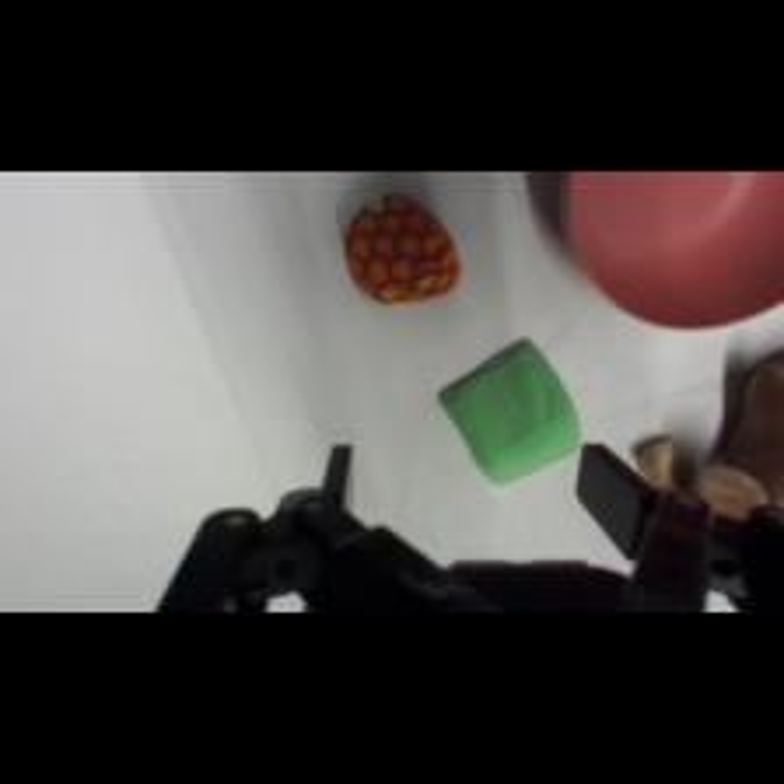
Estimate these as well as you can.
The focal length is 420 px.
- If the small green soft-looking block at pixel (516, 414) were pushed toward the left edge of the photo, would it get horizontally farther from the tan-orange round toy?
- No.
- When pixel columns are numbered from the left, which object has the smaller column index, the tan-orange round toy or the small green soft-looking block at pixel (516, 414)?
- The tan-orange round toy.
